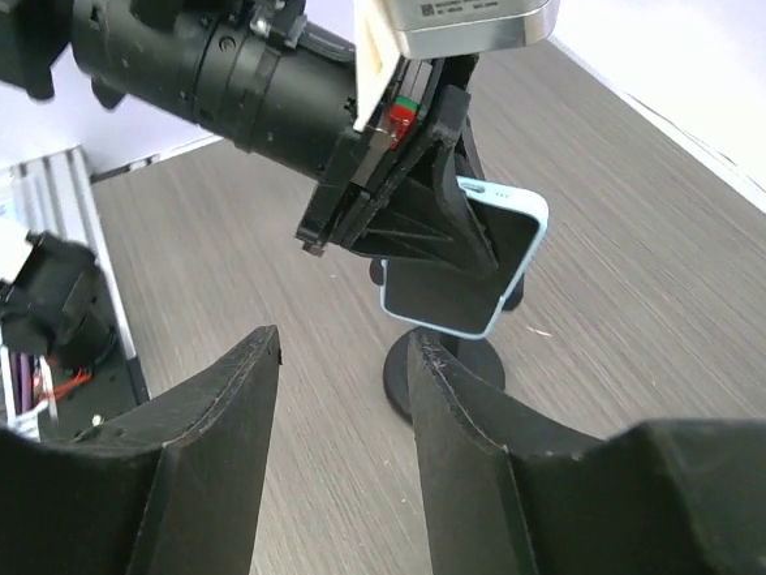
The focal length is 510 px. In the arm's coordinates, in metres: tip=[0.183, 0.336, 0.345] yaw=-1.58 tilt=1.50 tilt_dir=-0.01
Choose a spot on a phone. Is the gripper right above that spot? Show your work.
Phone: pixel (431, 295)
Where the gripper would land: (363, 537)
Offset right in the picture ≈ 0.047 m
Offset up in the picture ≈ 0.103 m
Picture right, in the arm's axes = (cos(yaw), sin(yaw)) = (cos(-1.58), sin(-1.58)) = (-0.009, -1.000)
Picture up, in the arm's axes = (-sin(yaw), cos(yaw)) = (1.000, -0.009)
Move = offset right × picture right + offset up × picture up = 0.047 × (-0.009, -1.000) + 0.103 × (1.000, -0.009) = (0.103, -0.048) m
New position = tip + move = (0.183, 0.336) + (0.103, -0.048) = (0.286, 0.288) m
Length of the move = √(0.103² + (-0.048)²) = 0.114 m
Lined up (within 0.02 m)? 0.114 ≥ 0.02, so no
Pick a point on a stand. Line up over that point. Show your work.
Stand: pixel (477, 353)
Where the gripper would land: (363, 537)
Offset right in the picture ≈ 0.112 m
Offset up in the picture ≈ 0.158 m
Picture right, in the arm's axes = (cos(yaw), sin(yaw)) = (cos(-1.58), sin(-1.58)) = (-0.009, -1.000)
Picture up, in the arm's axes = (-sin(yaw), cos(yaw)) = (1.000, -0.009)
Move = offset right × picture right + offset up × picture up = 0.112 × (-0.009, -1.000) + 0.158 × (1.000, -0.009) = (0.157, -0.113) m
New position = tip + move = (0.183, 0.336) + (0.157, -0.113) = (0.340, 0.223) m
Length of the move = √(0.157² + (-0.113)²) = 0.193 m
Already lined up (within 0.02 m)? 0.193 ≥ 0.02, so no
